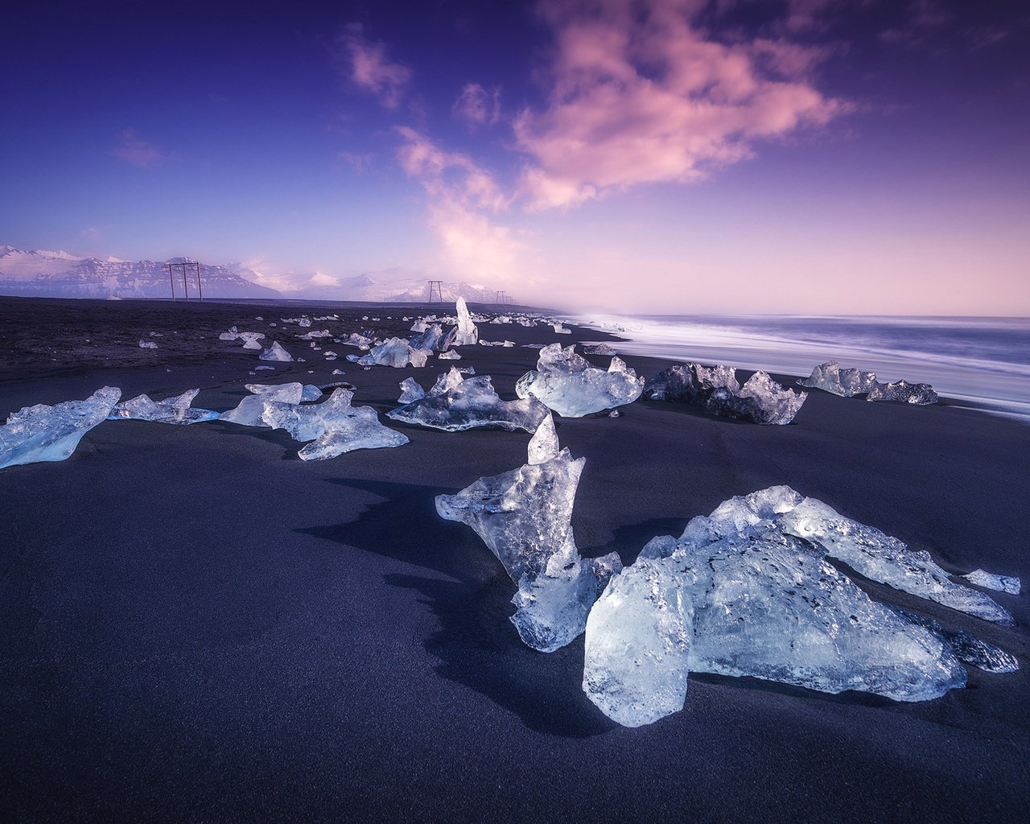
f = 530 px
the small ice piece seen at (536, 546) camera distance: 120.1 cm.
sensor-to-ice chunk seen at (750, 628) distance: 95.0 cm.
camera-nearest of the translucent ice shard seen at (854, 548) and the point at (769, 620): The point at (769, 620).
